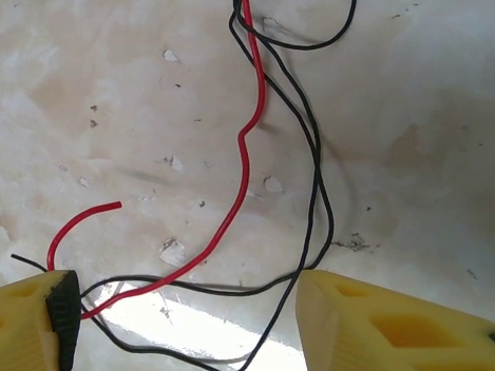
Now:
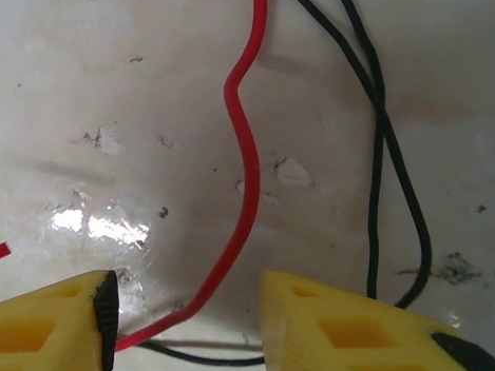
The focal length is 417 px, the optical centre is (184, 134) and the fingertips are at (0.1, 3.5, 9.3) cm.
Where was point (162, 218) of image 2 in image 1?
[201, 207]
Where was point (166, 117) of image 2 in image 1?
[209, 151]
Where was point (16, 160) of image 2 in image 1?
[123, 170]
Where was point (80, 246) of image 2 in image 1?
[151, 222]
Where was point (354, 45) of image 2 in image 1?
[306, 121]
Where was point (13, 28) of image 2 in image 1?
[134, 100]
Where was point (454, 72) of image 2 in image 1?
[354, 137]
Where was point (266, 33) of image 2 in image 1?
[263, 111]
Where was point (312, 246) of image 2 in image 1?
[281, 226]
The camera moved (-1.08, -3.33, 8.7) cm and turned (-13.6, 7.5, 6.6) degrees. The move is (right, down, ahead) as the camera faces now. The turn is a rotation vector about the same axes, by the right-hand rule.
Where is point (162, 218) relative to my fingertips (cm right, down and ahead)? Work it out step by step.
In image 1: (201, 207)
Lens distortion: small
Without the rotation = (201, 207) rotated by (13.6, -7.5, -6.6) degrees = (149, 108)
Parallax in y = 108 - 218 = -110 px
Pixels from centre = 108 - 134 = -26 px
Depth = (focal length × move down - pixels from centre × move ahead) / parallax = (417 × (-3.33) - (-26) × 8.7) / (-110) = (-1388.61 - (-226.2)) / (-110) = -1162.41 / (-110) = 10.6 cm
Right of the camera = (x - centre x) × depth / focal length = (162 - 184) × 10.6 / 417 = -0.6 cm
Down from the camera = (y - centre y) × depth / focal length = (218 - 134) × 10.6 / 417 = 2.1 cm
From the fingertips = (right, down, depth) - fingertips = (-0.6, 2.1, 10.6) - (0.1, 3.5, 9.3) = (-0.7, -1.4, 1.3) cm
Would the fingertips close on that exact spot? no
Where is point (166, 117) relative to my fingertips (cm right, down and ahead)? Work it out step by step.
In image 1: (209, 151)
Lens distortion: small
Without the rotation = (209, 151) rotated by (13.6, -7.5, -6.6) degrees = (150, 51)
Parallax in y = 51 - 117 = -66 px
Pixels from centre = 51 - 134 = -83 px
Depth = (focal length × move down - pixels from centre × move ahead) / parallax = (417 × (-3.33) - (-83) × 8.7) / (-66) = (-1388.61 - (-722.1)) / (-66) = -666.51 / (-66) = 10.1 cm
Right of the camera = (x - centre x) × depth / focal length = (166 - 184) × 10.1 / 417 = -0.4 cm
Down from the camera = (y - centre y) × depth / focal length = (117 - 134) × 10.1 / 417 = -0.4 cm
From the fingertips = (right, down, depth) - fingertips = (-0.4, -0.4, 10.1) - (0.1, 3.5, 9.3) = (-0.5, -3.9, 0.8) cm
Would the fingertips close on that exact spot? no
